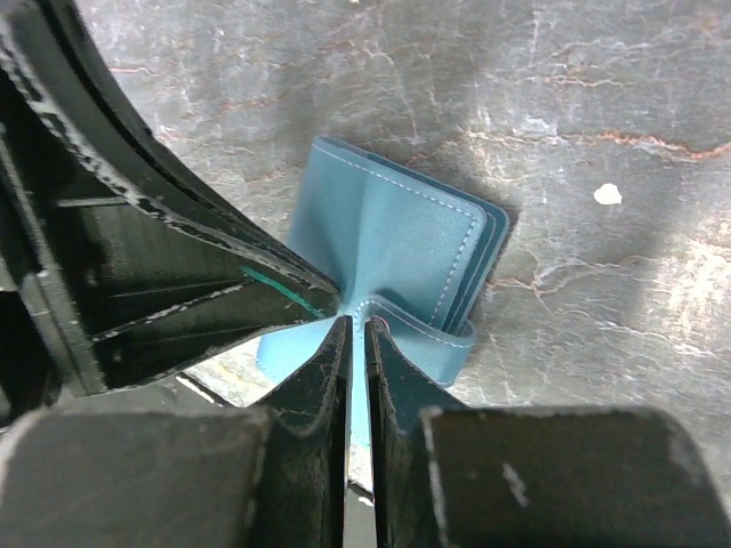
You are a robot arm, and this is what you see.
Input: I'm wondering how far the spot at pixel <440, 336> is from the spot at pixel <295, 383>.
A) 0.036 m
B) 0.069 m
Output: B) 0.069 m
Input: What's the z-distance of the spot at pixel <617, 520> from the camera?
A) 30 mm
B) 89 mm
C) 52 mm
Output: A) 30 mm
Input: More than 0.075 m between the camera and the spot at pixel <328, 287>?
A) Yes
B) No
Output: A) Yes
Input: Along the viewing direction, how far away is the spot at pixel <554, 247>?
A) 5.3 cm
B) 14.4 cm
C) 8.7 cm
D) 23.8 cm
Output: B) 14.4 cm
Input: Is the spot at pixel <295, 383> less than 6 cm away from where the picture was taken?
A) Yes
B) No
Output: B) No
